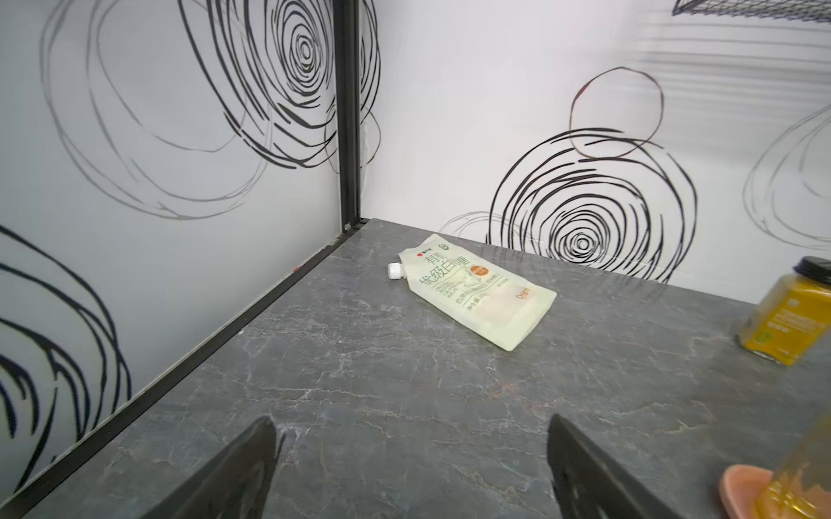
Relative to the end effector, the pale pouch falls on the right.
